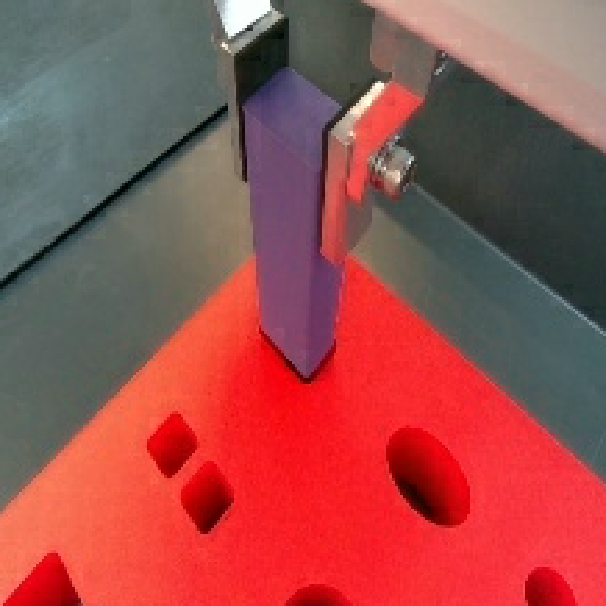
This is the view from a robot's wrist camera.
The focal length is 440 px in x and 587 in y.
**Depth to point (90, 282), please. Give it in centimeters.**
Roughly 29.1 cm.

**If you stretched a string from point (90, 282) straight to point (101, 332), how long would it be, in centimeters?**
About 3.5 cm apart.

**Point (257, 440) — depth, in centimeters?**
19.3 cm or so.

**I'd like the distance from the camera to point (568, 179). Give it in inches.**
10.3 in.

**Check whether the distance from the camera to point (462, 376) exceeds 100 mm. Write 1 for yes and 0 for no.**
1

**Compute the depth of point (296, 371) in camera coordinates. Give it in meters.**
Around 0.208 m.

